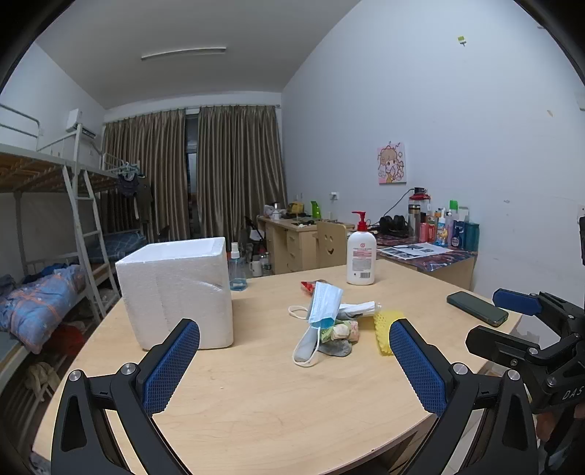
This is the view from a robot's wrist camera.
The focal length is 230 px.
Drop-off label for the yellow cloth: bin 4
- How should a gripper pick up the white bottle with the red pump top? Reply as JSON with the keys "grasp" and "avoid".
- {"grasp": "around the body, keeping it upright", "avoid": "pressing the pump"}
- camera to the dark phone at (477,309) distance pls
In centimetres, please.
- Around 36.2 cm.
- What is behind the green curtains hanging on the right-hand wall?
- The curtains are brownish grey and hang at the back.
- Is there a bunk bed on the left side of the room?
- Yes, there is.
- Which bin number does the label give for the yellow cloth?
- Bin 4
